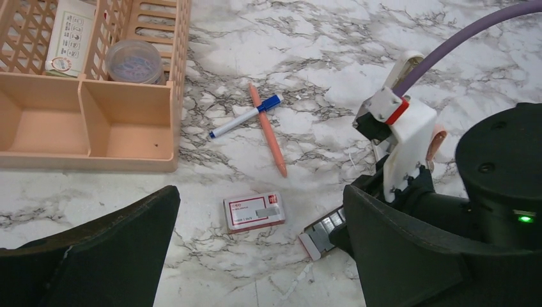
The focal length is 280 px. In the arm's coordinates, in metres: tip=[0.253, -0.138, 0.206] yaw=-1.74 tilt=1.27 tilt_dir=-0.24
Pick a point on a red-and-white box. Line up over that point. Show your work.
Red-and-white box: pixel (254, 211)
Where the gripper would land: (230, 233)
Error right in the picture ~ 0.026 m
Error up in the picture ~ 0.026 m
Picture right, in the arm's axes = (cos(yaw), sin(yaw)) = (cos(-1.74), sin(-1.74)) = (-0.168, -0.986)
Picture up, in the arm's axes = (-sin(yaw), cos(yaw)) = (0.986, -0.168)
Move = error right * picture right + error up * picture up = 0.026 * (-0.168, -0.986) + 0.026 * (0.986, -0.168) = (0.021, -0.030) m
Target = tip + move = (0.253, -0.138) + (0.021, -0.030) = (0.274, -0.168) m
Distance to move = sqrt(0.021**2 + (-0.030)**2) = 0.037 m
Lined up to begin with (within 0.02 m)? 0.037 >= 0.02, so no
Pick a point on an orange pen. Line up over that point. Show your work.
Orange pen: pixel (266, 125)
Where the gripper would land: (230, 233)
Error right in the picture ~ 0.040 m
Error up in the picture ~ 0.143 m
Picture right, in the arm's axes = (cos(yaw), sin(yaw)) = (cos(-1.74), sin(-1.74)) = (-0.168, -0.986)
Picture up, in the arm's axes = (-sin(yaw), cos(yaw)) = (0.986, -0.168)
Move = error right * picture right + error up * picture up = 0.040 * (-0.168, -0.986) + 0.143 * (0.986, -0.168) = (0.134, -0.063) m
Target = tip + move = (0.253, -0.138) + (0.134, -0.063) = (0.387, -0.201) m
Distance to move = sqrt(0.134**2 + (-0.063)**2) = 0.148 m
Lined up to begin with (within 0.02 m)? 0.148 >= 0.02, so no
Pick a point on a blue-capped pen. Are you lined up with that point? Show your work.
Blue-capped pen: pixel (271, 102)
Where the gripper would land: (230, 233)
Error right in the picture ~ 0.045 m
Error up in the picture ~ 0.169 m
Picture right, in the arm's axes = (cos(yaw), sin(yaw)) = (cos(-1.74), sin(-1.74)) = (-0.168, -0.986)
Picture up, in the arm's axes = (-sin(yaw), cos(yaw)) = (0.986, -0.168)
Move = error right * picture right + error up * picture up = 0.045 * (-0.168, -0.986) + 0.169 * (0.986, -0.168) = (0.159, -0.073) m
Target = tip + move = (0.253, -0.138) + (0.159, -0.073) = (0.412, -0.211) m
Distance to move = sqrt(0.159**2 + (-0.073)**2) = 0.175 m
Lined up (within 0.02 m)? 0.175 >= 0.02, so no
